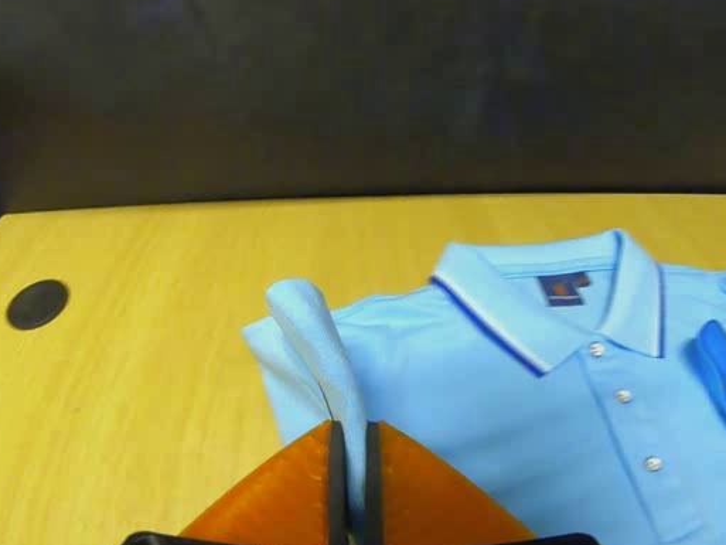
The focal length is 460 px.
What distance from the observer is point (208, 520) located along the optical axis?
0.083 metres

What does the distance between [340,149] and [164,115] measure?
0.451 ft

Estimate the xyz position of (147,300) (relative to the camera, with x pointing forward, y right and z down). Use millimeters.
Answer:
(257, -133, 21)

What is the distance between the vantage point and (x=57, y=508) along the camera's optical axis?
143 millimetres

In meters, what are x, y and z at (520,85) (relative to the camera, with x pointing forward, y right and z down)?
(0.287, 0.114, -0.152)

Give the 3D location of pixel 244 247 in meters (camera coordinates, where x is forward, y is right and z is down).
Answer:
(0.300, -0.081, -0.019)

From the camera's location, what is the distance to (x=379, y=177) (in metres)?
0.342

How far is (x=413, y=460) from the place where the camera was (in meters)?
0.118

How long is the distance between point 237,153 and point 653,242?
1.097 ft

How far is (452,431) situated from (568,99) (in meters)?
0.275

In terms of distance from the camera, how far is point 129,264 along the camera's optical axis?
0.284 meters

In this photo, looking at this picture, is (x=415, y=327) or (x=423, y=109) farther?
(x=423, y=109)

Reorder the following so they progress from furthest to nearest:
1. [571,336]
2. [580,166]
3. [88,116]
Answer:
[580,166]
[88,116]
[571,336]

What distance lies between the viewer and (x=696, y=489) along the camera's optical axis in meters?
0.150

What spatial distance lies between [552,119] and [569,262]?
127 millimetres

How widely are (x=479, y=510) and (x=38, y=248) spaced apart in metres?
0.363

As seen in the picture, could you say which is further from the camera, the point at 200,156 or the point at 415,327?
the point at 200,156

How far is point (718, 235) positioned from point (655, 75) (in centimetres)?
16.6

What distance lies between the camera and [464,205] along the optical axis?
339 mm

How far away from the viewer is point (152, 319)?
0.805 feet

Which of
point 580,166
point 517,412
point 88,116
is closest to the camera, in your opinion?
point 517,412

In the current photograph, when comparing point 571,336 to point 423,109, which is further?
point 423,109

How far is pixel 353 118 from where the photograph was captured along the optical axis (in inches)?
12.05
